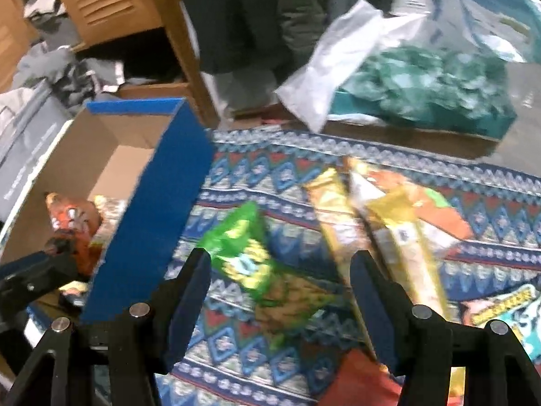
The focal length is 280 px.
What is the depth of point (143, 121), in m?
0.372
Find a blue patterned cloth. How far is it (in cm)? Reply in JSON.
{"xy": [236, 400], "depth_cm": 21.8}
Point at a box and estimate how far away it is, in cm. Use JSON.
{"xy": [106, 154], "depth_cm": 44.4}
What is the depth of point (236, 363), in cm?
24.1
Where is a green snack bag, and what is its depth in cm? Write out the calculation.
Pixel: (234, 245)
Edges: (222, 220), (271, 280)
Apparent size = sqrt((271 - 222)^2 + (280 - 220)^2) = 77 px
Actual size ≈ 7.1 cm
Distance from the camera = focal length * actual size / apparent size = 280 * 7.1 / 77 = 25.8 cm
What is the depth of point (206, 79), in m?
0.706
